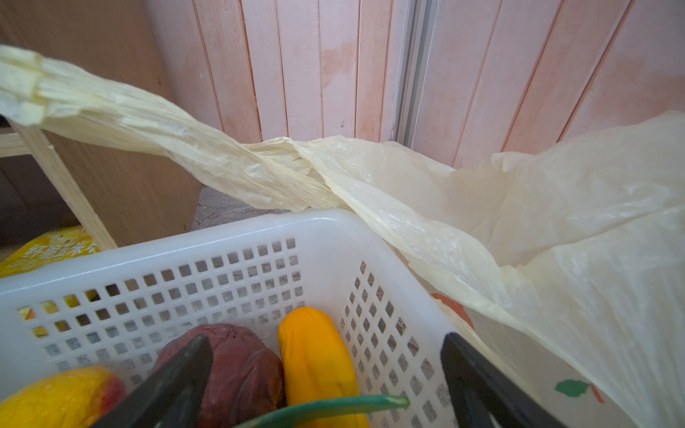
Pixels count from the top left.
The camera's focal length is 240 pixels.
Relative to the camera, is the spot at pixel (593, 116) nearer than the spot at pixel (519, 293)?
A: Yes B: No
B
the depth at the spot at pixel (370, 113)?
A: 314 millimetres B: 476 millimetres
B
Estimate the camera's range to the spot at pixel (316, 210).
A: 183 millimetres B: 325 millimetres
A
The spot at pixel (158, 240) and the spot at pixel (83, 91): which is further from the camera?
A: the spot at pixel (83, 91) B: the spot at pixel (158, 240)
B
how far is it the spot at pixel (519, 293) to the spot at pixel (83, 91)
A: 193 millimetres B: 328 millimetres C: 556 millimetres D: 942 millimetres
A
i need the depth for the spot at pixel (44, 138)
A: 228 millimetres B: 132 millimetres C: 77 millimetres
B
